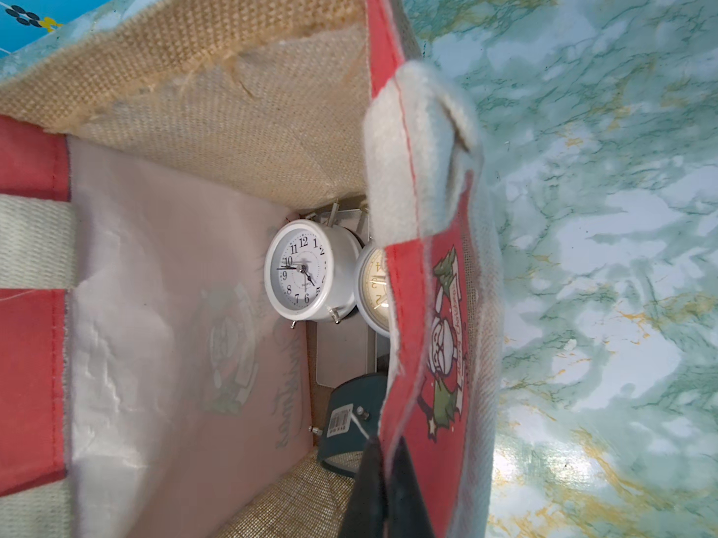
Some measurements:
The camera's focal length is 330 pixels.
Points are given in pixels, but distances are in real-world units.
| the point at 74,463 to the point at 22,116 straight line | 6 in |
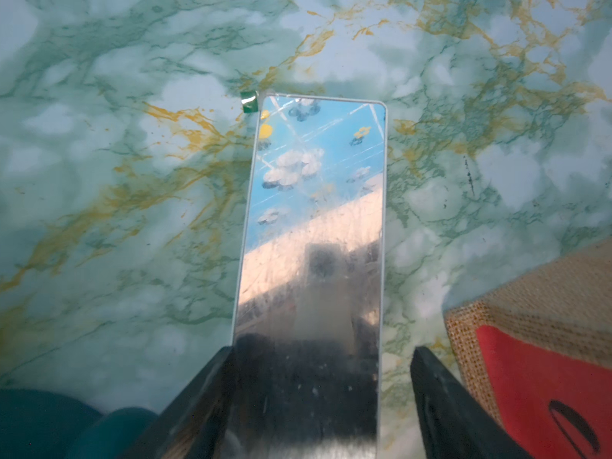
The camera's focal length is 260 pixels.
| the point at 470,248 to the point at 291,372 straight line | 5 in |
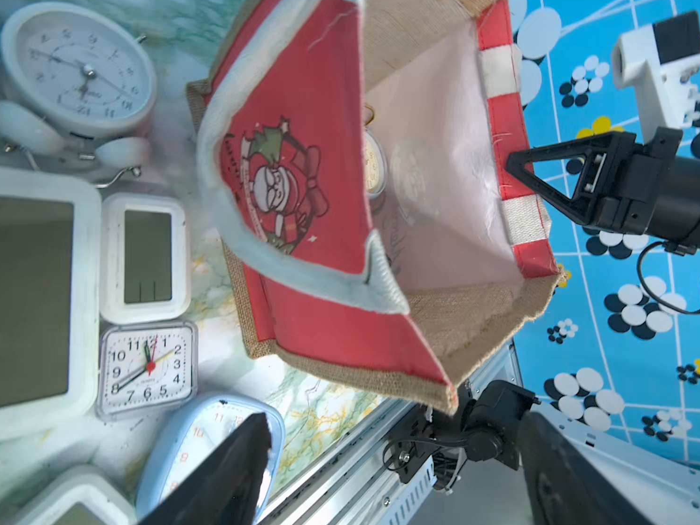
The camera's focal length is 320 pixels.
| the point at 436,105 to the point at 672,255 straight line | 19 in |
